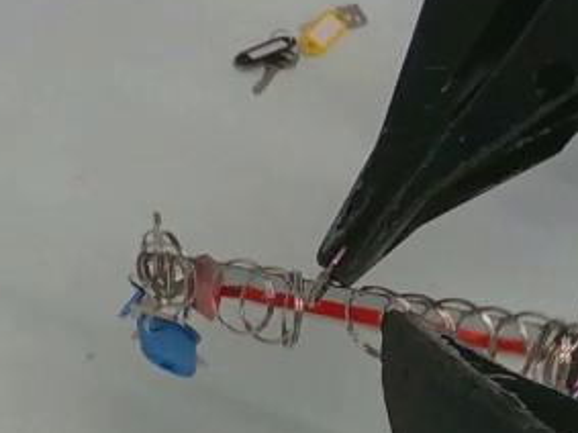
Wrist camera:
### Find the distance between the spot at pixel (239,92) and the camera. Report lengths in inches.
Roughly 23.0 inches.

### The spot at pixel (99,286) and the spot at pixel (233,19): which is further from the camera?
The spot at pixel (233,19).

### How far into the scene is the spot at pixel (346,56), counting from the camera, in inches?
Roughly 24.2 inches.

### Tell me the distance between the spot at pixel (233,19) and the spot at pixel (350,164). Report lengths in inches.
Roughly 6.5 inches.

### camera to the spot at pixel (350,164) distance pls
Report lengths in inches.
Roughly 21.8 inches.

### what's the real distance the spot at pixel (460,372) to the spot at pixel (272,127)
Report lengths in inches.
Roughly 18.0 inches.

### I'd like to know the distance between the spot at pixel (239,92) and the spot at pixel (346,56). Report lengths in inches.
Roughly 3.5 inches.

